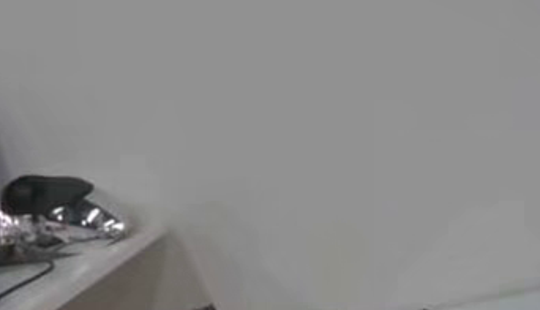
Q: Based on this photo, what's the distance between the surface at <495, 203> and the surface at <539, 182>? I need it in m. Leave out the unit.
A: 0.06
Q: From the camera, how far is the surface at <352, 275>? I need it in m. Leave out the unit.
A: 0.71
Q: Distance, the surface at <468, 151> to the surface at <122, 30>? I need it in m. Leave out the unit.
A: 0.50
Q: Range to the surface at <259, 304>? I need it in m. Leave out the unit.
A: 0.74
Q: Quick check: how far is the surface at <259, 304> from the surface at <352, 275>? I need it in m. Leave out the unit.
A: 0.14
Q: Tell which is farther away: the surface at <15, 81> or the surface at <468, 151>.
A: surface at <15, 81>
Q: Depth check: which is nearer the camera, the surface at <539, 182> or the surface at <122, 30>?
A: surface at <539, 182>
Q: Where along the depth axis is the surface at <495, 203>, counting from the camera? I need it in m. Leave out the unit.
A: 0.66
